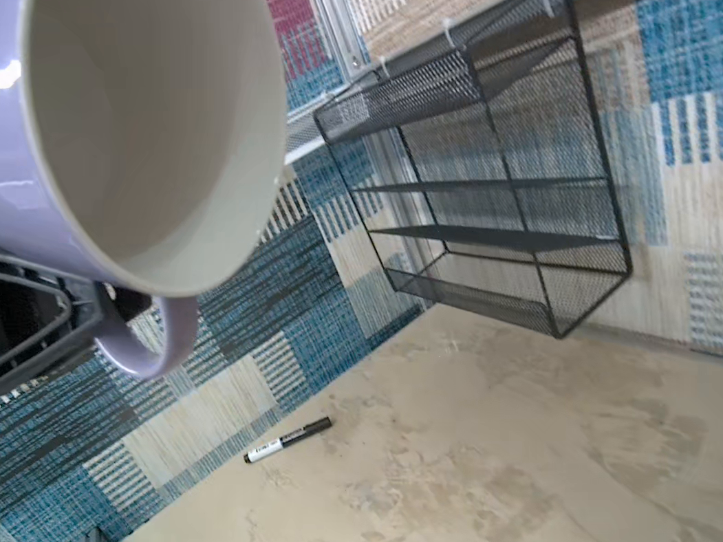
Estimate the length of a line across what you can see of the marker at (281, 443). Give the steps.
Actual size ≈ 14.6 cm
Endpoints: (245, 460), (331, 420)
Size in pixels = √((331 − 245)² + (460 − 420)²) = 95 px
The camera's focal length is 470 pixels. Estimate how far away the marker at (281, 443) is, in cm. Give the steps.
Depth = focal length × actual size ÷ size in pixels = 470 × 14.6 ÷ 95 = 72.2 cm
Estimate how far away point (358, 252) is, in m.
0.862
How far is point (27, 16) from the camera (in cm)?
9.0
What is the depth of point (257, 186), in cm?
16.4
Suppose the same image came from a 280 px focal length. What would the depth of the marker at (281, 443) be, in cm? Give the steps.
Depth = focal length × actual size ÷ size in pixels = 280 × 14.6 ÷ 95 = 43.0 cm
